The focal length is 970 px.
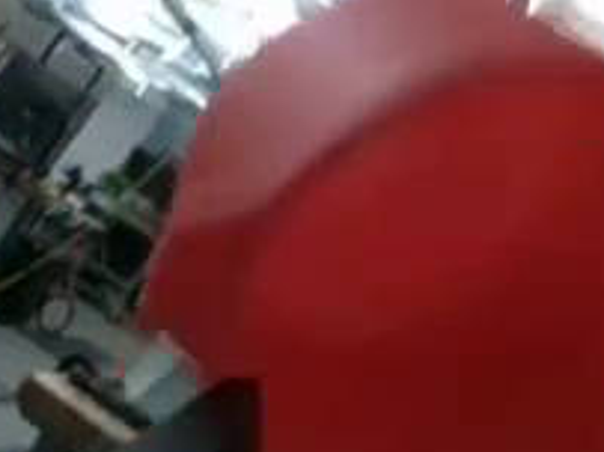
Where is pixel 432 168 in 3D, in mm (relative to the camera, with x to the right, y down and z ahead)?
(16, -7, 113)

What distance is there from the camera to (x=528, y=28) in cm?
11.5

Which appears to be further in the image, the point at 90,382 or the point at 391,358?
the point at 90,382

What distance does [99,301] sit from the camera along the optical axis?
5.768 m

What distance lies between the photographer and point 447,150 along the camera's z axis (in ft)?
0.368

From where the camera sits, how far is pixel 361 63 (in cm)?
11.6

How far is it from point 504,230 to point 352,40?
0.030 metres

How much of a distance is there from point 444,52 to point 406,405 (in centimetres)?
4.6

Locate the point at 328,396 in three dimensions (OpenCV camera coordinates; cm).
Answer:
(0.4, 2.2, 12.3)

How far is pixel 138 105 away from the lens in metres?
5.658

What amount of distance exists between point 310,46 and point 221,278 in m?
0.033

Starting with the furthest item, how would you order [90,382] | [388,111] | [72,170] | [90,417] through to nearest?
[72,170]
[90,382]
[90,417]
[388,111]

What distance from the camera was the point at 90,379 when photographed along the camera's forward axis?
73.48 inches

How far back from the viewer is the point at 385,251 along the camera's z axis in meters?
0.116

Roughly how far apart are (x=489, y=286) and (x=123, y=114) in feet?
18.590

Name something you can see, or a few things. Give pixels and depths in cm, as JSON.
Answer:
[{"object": "red bowl", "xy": [450, 248], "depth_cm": 11.8}]

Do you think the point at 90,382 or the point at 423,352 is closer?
the point at 423,352

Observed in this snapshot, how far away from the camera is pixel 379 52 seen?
116mm
